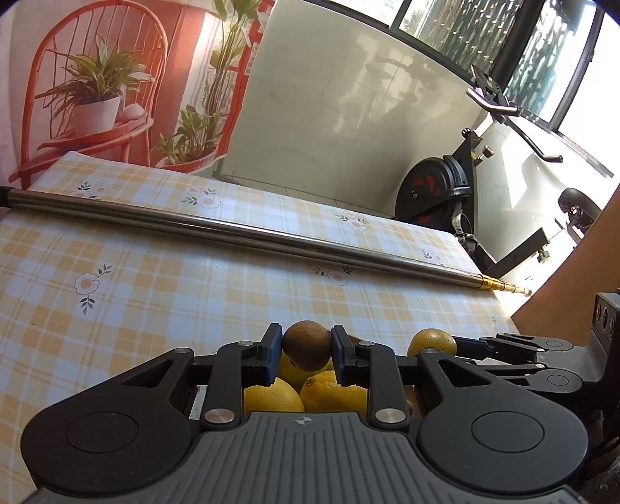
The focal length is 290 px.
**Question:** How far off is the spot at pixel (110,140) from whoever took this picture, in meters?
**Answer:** Roughly 0.562 meters

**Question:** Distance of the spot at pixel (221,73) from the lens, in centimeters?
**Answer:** Roughly 82.4 centimeters

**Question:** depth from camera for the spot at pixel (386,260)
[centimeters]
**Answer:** Roughly 42.7 centimeters

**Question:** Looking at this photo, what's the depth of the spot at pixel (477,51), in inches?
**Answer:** Roughly 46.1 inches

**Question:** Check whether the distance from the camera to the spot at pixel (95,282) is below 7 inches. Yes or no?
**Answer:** No

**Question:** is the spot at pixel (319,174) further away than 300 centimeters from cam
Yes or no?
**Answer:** No

